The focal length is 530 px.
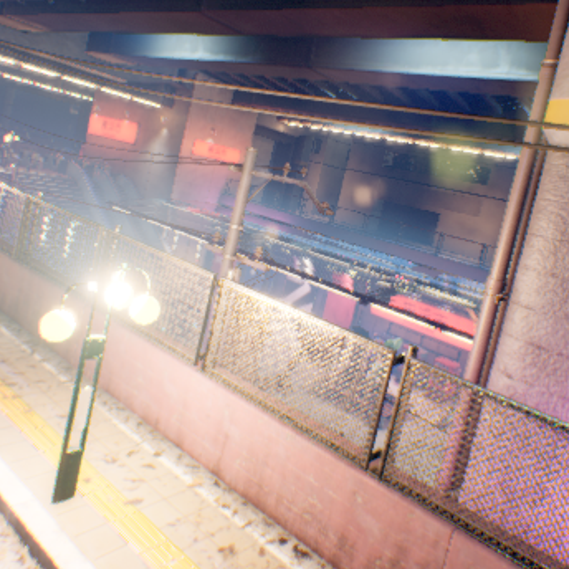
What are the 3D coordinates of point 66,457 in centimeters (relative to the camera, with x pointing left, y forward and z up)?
(210, 554, -163)

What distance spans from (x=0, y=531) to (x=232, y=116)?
36.0 meters

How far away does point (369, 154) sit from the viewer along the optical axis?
54739 mm

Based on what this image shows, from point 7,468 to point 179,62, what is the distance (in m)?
23.1

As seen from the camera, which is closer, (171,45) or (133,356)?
(133,356)

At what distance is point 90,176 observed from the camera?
38548 millimetres

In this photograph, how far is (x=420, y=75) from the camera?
16.6 metres

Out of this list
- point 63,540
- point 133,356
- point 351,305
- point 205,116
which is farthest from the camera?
point 205,116

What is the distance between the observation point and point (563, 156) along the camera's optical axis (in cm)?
547

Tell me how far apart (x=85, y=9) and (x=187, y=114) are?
16229 mm

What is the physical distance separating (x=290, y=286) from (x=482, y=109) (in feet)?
53.4

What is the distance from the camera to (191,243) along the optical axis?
129 ft

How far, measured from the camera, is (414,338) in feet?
98.1

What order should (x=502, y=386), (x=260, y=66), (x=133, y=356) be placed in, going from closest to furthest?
(x=502, y=386), (x=133, y=356), (x=260, y=66)

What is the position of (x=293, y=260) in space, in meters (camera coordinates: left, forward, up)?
(-0.69, 35.05, 1.79)

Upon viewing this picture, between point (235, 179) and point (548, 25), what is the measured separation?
104ft

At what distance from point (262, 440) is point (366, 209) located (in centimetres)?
5095

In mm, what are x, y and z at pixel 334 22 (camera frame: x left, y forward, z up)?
(-1347, 13152, 6966)

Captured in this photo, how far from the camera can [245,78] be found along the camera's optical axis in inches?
1381

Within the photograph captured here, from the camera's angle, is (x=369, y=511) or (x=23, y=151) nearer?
(x=369, y=511)

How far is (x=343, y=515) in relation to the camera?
213 inches

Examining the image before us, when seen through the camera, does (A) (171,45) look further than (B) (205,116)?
No

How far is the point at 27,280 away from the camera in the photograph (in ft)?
31.2
